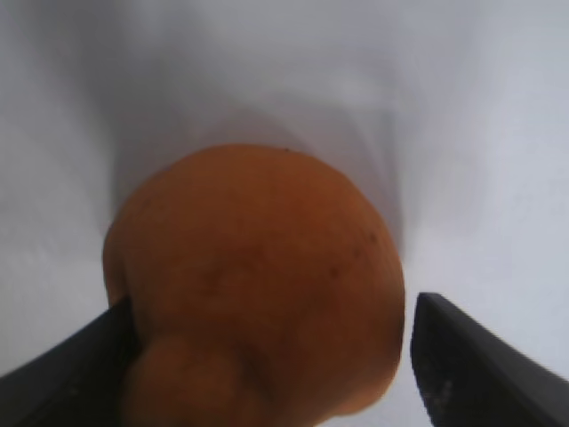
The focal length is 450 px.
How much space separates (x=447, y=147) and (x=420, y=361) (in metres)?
0.06

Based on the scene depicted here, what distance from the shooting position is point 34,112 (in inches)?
5.35

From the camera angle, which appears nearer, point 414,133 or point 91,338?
point 91,338

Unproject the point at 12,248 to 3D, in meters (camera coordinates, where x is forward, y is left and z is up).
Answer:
(0.152, 0.091, -0.015)

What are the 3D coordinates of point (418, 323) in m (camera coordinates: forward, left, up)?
(0.117, -0.033, -0.031)

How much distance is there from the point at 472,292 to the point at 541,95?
0.06 m

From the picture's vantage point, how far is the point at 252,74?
0.13 m

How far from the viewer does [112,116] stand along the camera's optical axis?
13.4 cm

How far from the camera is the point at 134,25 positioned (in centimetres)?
12.5

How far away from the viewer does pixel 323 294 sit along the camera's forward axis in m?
0.10

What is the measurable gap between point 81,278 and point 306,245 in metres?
0.09

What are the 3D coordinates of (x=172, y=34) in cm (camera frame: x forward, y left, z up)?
(12.5, 3.1, 4.6)

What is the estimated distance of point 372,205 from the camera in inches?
5.20

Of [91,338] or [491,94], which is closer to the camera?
[91,338]

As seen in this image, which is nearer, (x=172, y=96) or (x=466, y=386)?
(x=466, y=386)

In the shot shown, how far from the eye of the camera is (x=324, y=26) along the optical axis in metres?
0.12

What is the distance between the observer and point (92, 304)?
157 millimetres

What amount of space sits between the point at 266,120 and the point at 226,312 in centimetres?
6.2

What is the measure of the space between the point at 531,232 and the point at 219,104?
0.10m

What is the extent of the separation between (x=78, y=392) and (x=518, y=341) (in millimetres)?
130

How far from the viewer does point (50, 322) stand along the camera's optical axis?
162mm
